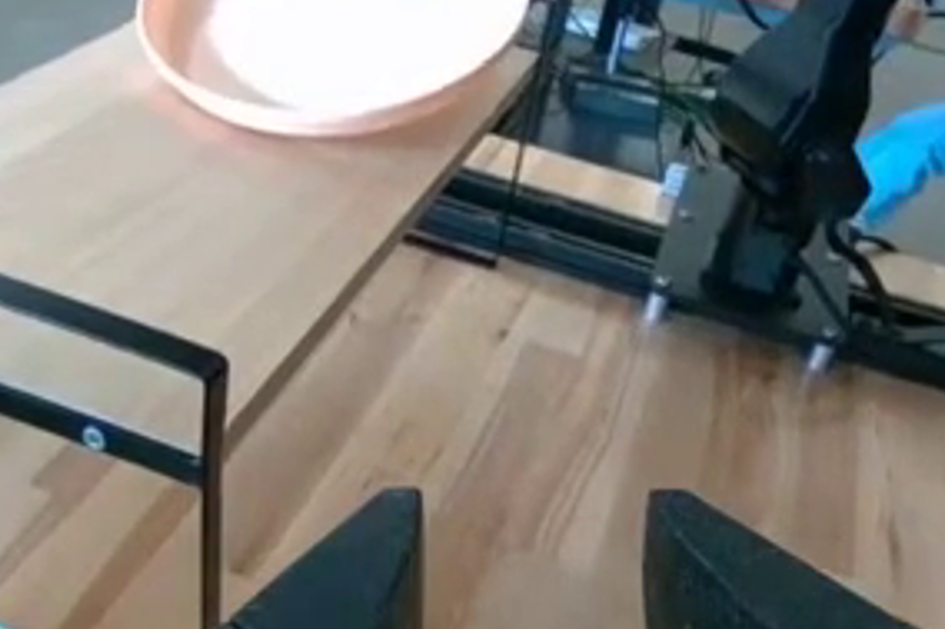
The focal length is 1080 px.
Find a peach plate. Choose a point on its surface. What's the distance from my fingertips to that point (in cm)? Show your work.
Where the fingertips would meet: at (549, 541), depth ≈ 11.0 cm
Peach plate: at (327, 14), depth ≈ 56.0 cm
Forward = object depth - fingertip depth = 56.0 - 11.0 = 45.0 cm
Right of the fingertips ≈ -7.4 cm
Down from the fingertips ≈ -19.5 cm
Distance = √(forward² + right² + down²) = √(45.0² + (-7.4)² + (-19.5)²) = 49.6 cm
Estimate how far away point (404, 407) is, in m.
0.579
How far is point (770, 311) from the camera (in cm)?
68.6
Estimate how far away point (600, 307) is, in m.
0.698
